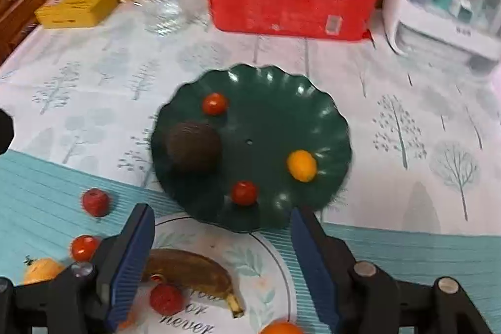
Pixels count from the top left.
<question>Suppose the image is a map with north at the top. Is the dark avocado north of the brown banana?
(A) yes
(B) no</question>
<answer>A</answer>
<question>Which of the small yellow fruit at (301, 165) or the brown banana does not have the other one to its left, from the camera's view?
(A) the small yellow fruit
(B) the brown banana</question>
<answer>B</answer>
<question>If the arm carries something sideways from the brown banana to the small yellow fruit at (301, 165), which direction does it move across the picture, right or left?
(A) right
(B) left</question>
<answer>A</answer>
